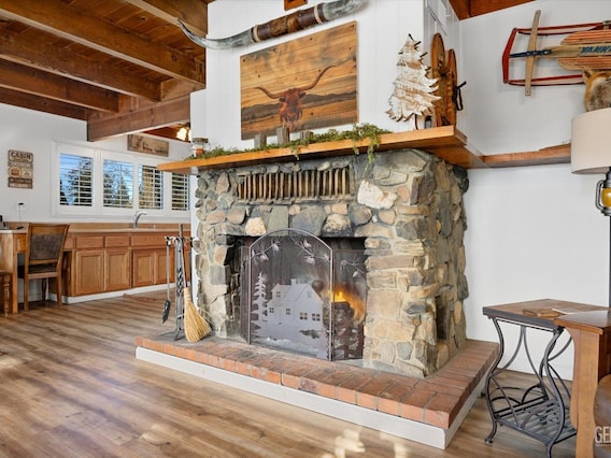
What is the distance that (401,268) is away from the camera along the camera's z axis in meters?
2.28

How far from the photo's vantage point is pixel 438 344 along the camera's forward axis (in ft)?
8.01

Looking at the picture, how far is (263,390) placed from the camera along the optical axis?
2358 mm

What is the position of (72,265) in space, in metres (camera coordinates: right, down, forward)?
(-2.88, 0.45, 4.98)

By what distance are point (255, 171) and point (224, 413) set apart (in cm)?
153

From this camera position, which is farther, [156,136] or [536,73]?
[156,136]

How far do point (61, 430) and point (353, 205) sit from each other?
187cm

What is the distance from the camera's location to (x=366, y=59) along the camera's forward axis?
241 cm

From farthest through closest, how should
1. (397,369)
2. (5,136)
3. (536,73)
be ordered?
1. (5,136)
2. (536,73)
3. (397,369)

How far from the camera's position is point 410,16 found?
89.2 inches

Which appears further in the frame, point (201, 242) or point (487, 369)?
point (201, 242)

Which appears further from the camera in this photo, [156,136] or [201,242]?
[156,136]

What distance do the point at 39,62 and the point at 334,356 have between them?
12.4 feet

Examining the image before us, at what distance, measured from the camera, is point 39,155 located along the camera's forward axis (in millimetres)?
5308

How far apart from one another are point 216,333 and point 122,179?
429cm

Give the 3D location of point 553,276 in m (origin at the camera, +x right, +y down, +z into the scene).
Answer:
(1.60, 0.31, 2.71)

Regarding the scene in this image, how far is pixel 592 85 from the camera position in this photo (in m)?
2.50

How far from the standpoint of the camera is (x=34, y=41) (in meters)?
3.72

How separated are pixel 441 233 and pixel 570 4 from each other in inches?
65.3

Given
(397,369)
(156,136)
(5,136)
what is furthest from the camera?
(156,136)

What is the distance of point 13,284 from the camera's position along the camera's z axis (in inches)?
173

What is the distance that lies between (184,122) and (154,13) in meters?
2.10

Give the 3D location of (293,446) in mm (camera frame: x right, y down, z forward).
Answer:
(-55, 954, 1798)
